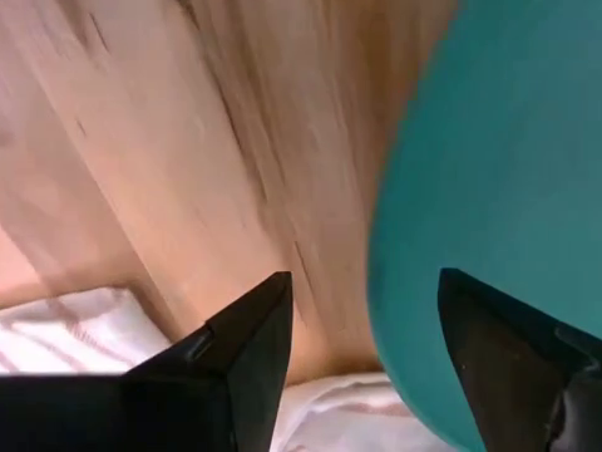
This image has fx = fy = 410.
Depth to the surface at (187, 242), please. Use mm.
~158 mm.
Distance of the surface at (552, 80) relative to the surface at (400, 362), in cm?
~11.3 cm.
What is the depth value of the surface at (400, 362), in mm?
~161 mm.
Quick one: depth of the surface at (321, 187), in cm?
~14.2 cm.
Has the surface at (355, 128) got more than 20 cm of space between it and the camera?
No.
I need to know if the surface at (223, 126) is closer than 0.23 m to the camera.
Yes.
